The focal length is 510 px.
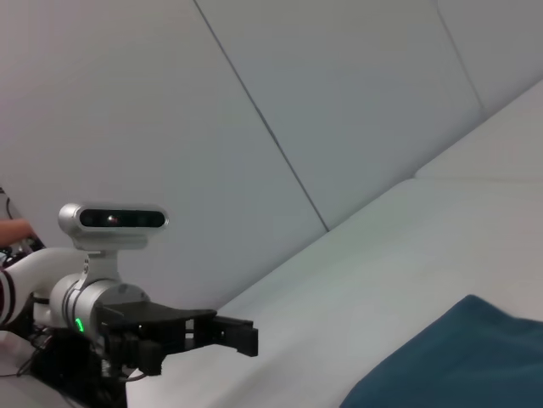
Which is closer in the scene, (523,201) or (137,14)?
(523,201)

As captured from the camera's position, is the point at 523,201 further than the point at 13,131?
No

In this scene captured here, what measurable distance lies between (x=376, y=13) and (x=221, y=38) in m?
0.29

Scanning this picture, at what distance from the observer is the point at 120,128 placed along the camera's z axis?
843mm

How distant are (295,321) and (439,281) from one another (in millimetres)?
204

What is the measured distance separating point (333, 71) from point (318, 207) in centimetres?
25.0

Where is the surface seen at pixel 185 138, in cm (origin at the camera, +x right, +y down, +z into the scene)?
(-15.5, -11.6, 88.1)

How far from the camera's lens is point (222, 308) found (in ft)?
2.99

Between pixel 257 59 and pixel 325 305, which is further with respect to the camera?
pixel 257 59

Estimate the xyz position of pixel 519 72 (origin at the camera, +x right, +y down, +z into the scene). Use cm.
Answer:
(48.5, -26.7, 103.3)

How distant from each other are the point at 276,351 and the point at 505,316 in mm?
286

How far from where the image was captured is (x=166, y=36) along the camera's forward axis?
84.7 centimetres

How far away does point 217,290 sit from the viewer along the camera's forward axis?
3.038 ft

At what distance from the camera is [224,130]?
2.953 feet

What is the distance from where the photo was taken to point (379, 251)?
73.8cm

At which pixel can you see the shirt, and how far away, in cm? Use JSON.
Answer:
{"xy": [459, 361], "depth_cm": 41.9}

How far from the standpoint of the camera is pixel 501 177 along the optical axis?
722 mm

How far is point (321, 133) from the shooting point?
95.0cm
